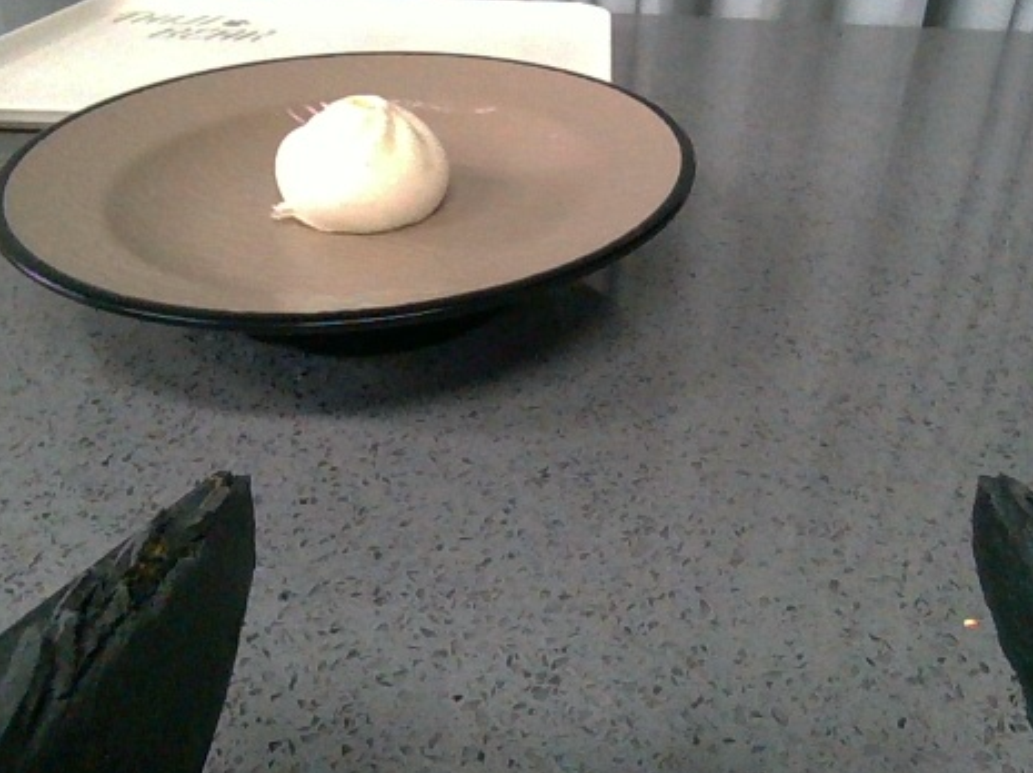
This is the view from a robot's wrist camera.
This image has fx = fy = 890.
For the bun at (360, 163), is its width over 9 cm? Reply YES or NO.
NO
For this photo, is the tray at (81, 58) or the bun at (360, 163) closer to the camera? Reply in plain English.
The bun, I think.
